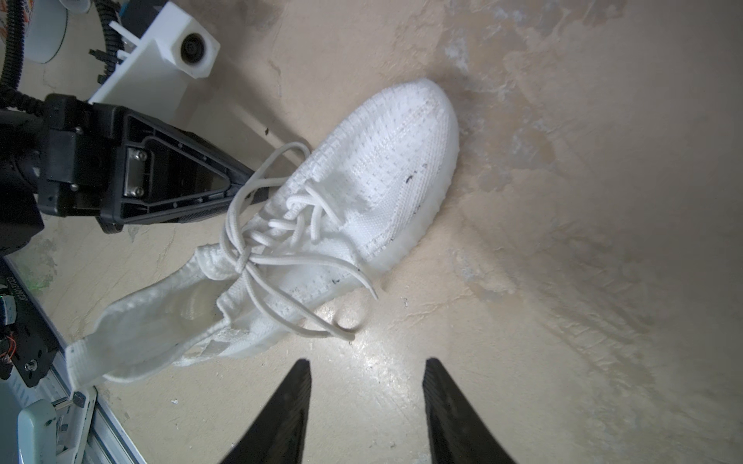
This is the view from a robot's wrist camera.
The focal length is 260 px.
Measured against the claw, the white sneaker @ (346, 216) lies left.
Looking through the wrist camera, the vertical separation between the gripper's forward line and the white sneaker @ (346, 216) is 2.0 centimeters up.
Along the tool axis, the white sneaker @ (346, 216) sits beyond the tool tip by 8.8 centimeters.
